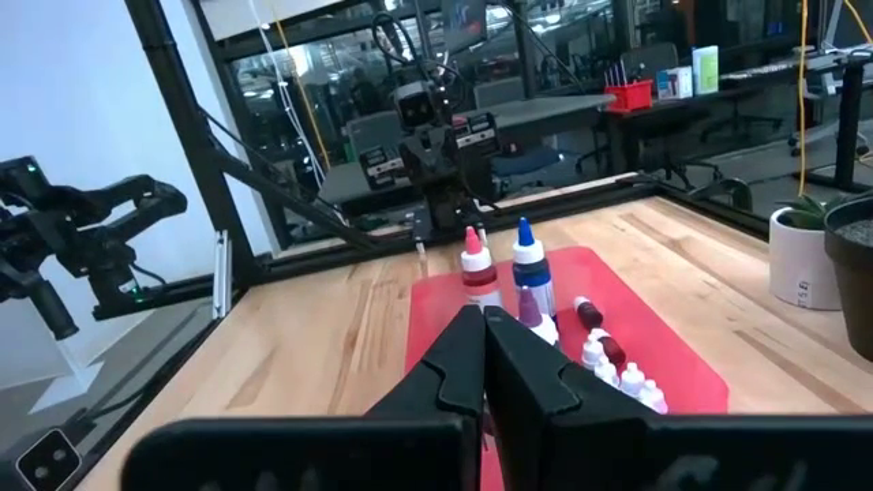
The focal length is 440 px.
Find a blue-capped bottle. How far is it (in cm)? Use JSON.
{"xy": [532, 274], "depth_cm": 40.6}
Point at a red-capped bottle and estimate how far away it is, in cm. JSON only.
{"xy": [480, 272], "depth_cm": 41.4}
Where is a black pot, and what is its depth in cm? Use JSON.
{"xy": [850, 254], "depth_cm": 29.3}
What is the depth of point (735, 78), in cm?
228.2
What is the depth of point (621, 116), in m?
2.29
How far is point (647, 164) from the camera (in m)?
2.98
